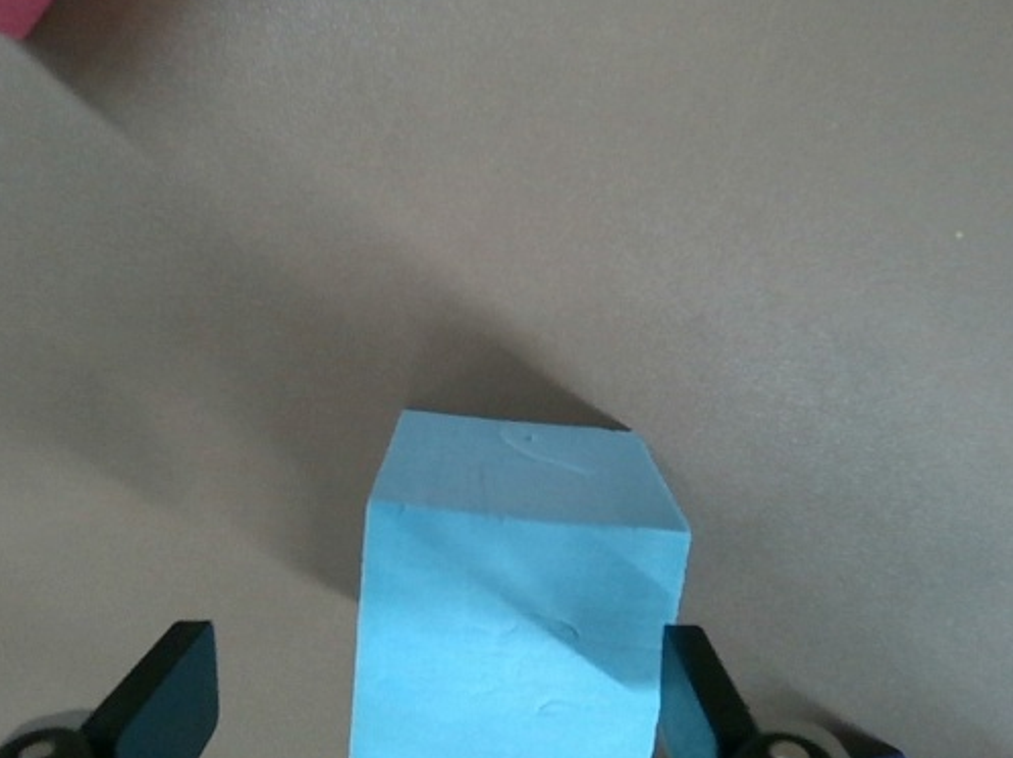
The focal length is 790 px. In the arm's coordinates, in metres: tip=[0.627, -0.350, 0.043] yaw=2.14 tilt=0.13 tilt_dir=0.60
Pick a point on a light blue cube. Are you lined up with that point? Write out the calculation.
Light blue cube: at (510, 624)
Going straight down, the gripper lands at: (437, 672)
Error right in the picture ~ 0.016 m
Error up in the picture ~ 0.017 m
Picture right, in the arm's axes = (cos(yaw), sin(yaw)) = (cos(2.14), sin(2.14)) = (-0.539, 0.842)
Picture up, in the arm's axes = (-sin(yaw), cos(yaw)) = (-0.842, -0.539)
Move = error right * picture right + error up * picture up = 0.016 * (-0.539, 0.842) + 0.017 * (-0.842, -0.539) = (-0.023, 0.004) m
Goal = tip + move = (0.627, -0.350) + (-0.023, 0.004) = (0.604, -0.346) m
Length of the move = sqrt((-0.023)**2 + 0.004**2) = 0.023 m
Lined up (within 0.02 m)? 0.023 >= 0.02, so no
